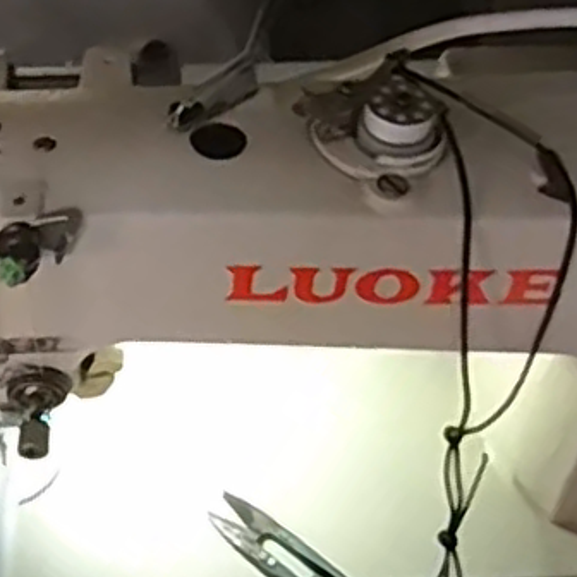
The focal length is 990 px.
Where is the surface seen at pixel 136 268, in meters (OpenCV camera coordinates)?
(-0.056, -0.007, 0.365)

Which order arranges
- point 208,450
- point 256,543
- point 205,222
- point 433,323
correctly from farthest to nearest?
1. point 208,450
2. point 256,543
3. point 433,323
4. point 205,222

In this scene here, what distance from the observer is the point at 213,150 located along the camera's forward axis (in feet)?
1.202

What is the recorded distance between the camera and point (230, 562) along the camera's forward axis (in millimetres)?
547

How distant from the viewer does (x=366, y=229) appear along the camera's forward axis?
0.361 metres

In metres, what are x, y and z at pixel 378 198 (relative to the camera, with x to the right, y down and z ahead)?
(0.032, -0.033, 0.362)

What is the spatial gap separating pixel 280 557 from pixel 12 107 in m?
0.260

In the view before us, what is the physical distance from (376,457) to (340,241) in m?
0.209

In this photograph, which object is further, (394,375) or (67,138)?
(394,375)

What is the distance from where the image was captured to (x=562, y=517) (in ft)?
1.725

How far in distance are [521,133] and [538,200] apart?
0.124 ft

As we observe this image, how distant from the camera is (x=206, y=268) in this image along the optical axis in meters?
0.366

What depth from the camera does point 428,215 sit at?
0.362 meters

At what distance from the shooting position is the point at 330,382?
555 millimetres

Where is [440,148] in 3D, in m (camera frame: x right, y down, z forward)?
(0.056, -0.053, 0.373)

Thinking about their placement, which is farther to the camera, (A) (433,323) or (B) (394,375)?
(B) (394,375)

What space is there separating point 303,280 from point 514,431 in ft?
0.645

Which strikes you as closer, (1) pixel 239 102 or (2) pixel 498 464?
(1) pixel 239 102

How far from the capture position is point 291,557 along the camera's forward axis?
50.1cm

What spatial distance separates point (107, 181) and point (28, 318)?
0.067 m

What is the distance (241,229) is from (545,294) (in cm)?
12.1

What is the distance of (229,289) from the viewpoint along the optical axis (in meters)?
0.372

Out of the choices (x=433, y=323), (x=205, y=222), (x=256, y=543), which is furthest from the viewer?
(x=256, y=543)
